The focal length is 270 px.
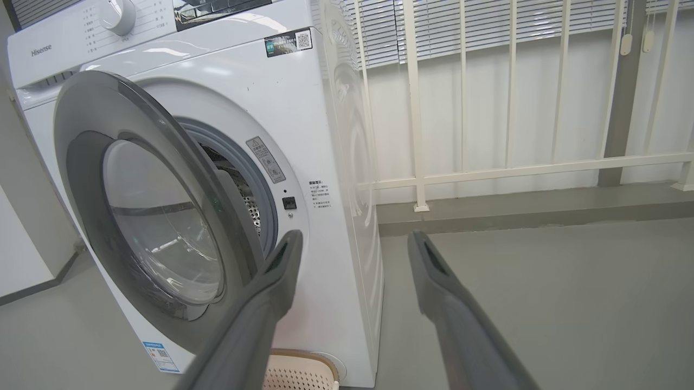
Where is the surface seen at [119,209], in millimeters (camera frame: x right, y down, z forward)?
(-431, -15, 504)

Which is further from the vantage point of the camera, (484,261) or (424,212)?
(424,212)

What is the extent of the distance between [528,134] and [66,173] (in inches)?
60.63

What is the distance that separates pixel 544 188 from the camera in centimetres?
131.9

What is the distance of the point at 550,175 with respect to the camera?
1291mm

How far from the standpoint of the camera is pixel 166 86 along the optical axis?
0.41 m

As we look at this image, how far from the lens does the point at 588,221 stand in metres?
1.08

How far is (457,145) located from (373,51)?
1.961ft

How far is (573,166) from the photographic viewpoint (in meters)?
1.16

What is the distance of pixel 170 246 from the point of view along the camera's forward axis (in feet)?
1.82

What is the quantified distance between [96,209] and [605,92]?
5.728 ft

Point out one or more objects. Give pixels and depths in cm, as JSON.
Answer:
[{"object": "white railing", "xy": [487, 173], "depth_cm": 124.5}, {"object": "door", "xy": [151, 216], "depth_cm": 52.9}]

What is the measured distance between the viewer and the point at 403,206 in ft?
4.68

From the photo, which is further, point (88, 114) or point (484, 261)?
point (484, 261)

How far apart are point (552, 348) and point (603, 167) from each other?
3.242ft

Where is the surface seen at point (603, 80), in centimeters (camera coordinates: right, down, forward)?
(108.1, -56.9, 106.0)

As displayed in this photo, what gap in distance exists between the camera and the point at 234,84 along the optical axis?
377 mm

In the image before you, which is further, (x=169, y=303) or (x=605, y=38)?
(x=605, y=38)
